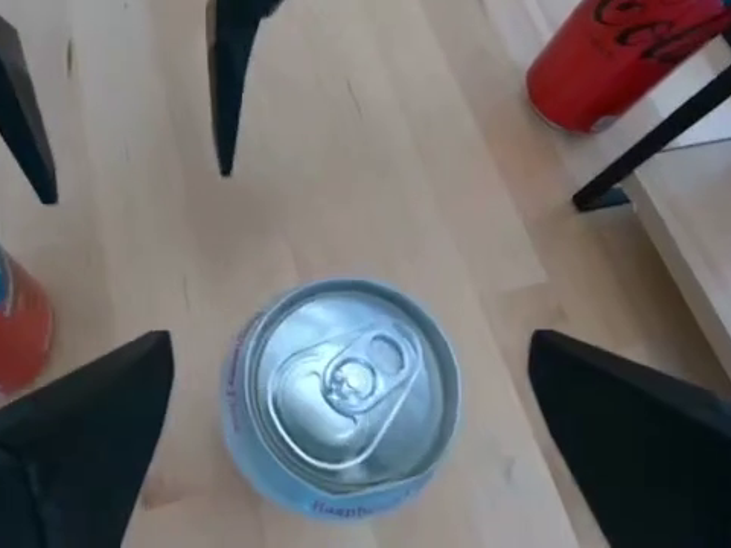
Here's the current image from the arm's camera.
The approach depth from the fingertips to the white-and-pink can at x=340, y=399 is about 1.3 centimeters.
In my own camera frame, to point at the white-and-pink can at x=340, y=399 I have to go down.
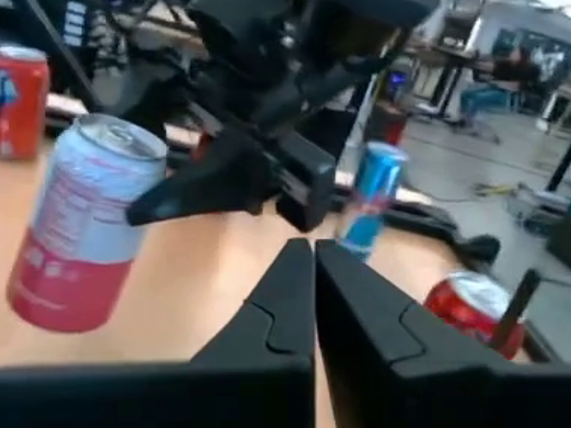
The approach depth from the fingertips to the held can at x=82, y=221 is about 13.8 centimeters.
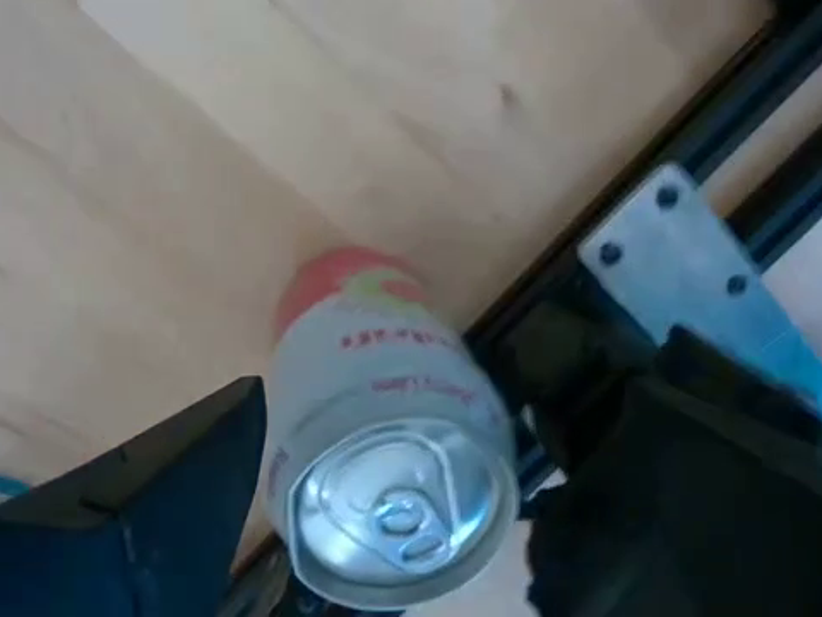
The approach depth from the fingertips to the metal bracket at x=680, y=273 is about 11.5 centimeters.
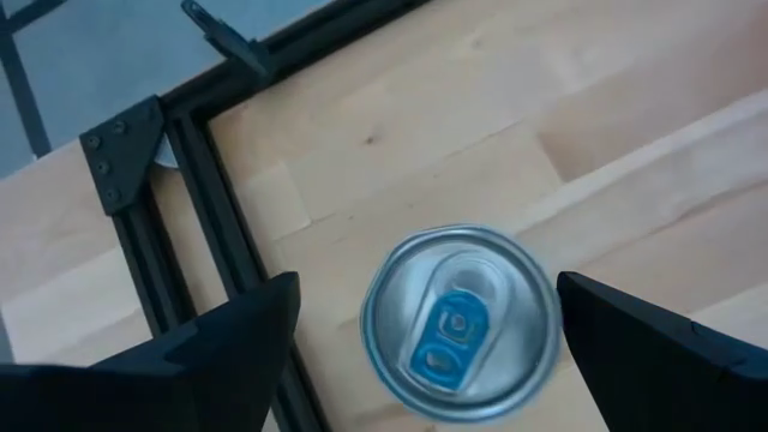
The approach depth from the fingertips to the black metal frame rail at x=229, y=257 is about 12.1 centimeters.
